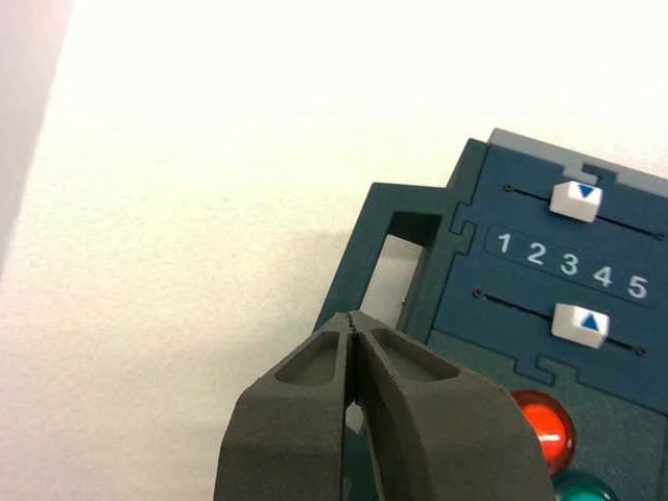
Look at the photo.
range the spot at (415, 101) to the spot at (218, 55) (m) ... 0.159
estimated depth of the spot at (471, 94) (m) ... 0.339
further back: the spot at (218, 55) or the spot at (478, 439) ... spot at (218, 55)
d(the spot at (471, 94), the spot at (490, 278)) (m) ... 0.189
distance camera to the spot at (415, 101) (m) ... 0.337
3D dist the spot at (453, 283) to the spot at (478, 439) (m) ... 0.138
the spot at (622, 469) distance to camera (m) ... 0.182
